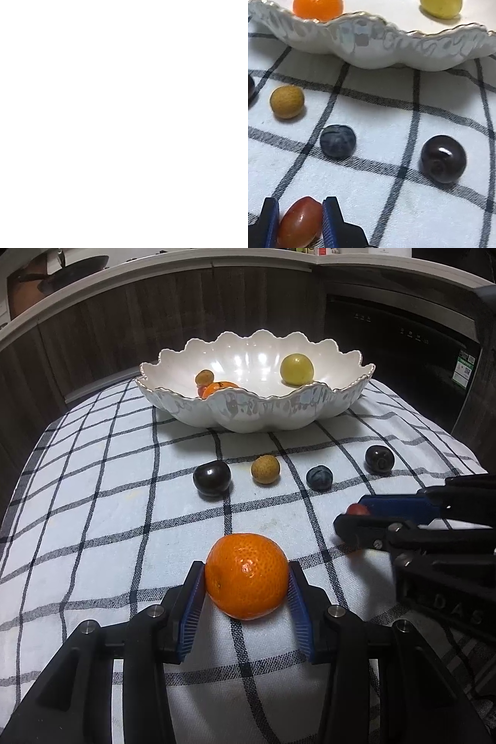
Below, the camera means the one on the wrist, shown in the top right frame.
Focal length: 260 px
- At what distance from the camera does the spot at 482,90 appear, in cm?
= 20
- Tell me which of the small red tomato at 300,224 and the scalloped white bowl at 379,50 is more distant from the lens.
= scalloped white bowl
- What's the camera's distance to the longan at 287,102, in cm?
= 15
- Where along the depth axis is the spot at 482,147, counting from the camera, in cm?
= 17
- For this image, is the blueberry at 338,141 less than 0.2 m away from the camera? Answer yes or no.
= Yes.
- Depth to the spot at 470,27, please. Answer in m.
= 0.13
